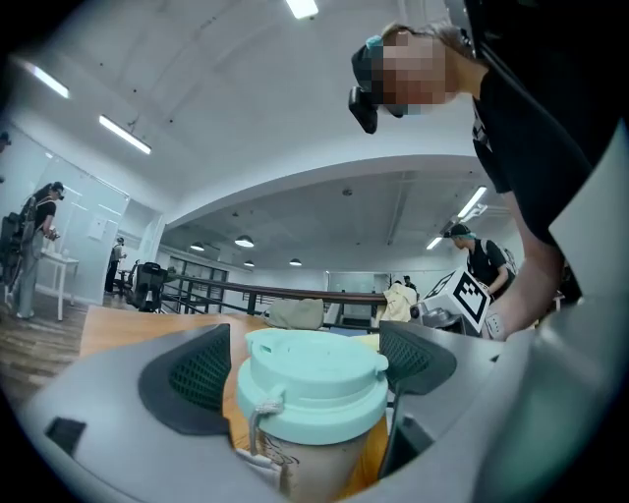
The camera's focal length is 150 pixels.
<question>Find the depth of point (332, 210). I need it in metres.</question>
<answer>3.995 metres.</answer>
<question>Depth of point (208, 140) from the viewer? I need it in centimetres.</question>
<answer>218.3 centimetres.</answer>
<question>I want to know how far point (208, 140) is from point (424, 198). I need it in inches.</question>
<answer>196.4 inches.</answer>
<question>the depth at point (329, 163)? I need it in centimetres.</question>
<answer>133.1 centimetres.</answer>
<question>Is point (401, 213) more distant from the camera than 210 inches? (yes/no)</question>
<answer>No.</answer>
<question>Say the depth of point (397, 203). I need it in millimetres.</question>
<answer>3379 millimetres.</answer>
